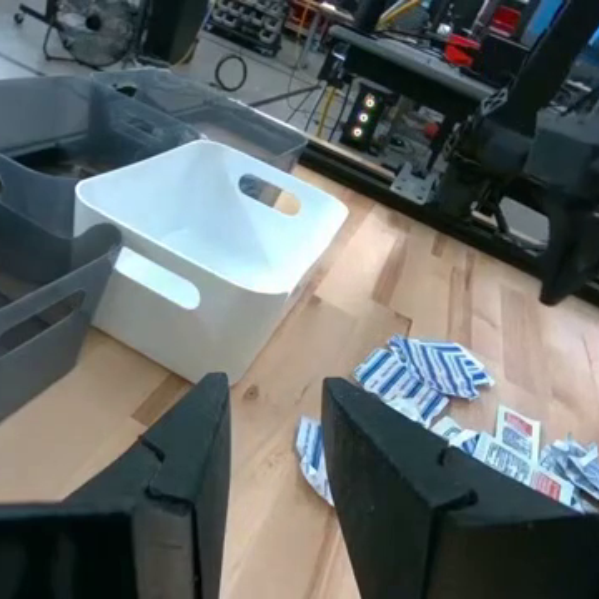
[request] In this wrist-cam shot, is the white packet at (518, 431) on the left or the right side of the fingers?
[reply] The white packet at (518, 431) lies to the gripper's right.
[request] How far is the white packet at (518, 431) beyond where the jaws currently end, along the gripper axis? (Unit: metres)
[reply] In the pointing direction, the distance still to close between the jaws and the white packet at (518, 431) is 0.250 metres.
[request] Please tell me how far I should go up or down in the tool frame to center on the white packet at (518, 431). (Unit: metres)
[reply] In the gripper's own frame, the vertical correction needed to align with the white packet at (518, 431) is 0.171 metres down.
